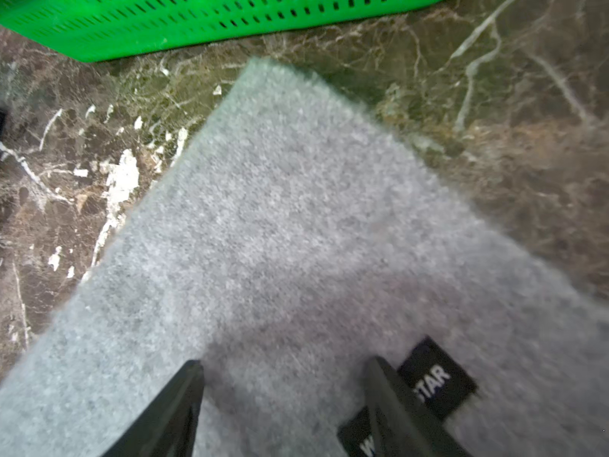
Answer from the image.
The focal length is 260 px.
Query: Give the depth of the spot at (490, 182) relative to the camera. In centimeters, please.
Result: ~12.1 centimeters.
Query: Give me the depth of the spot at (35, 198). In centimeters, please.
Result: ~21.0 centimeters.
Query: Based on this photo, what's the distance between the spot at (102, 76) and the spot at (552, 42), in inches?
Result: ~11.7 inches.
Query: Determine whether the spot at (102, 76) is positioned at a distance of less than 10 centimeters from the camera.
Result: No.
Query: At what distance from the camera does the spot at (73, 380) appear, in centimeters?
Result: ~11.1 centimeters.
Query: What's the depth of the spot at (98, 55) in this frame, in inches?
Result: ~7.3 inches.
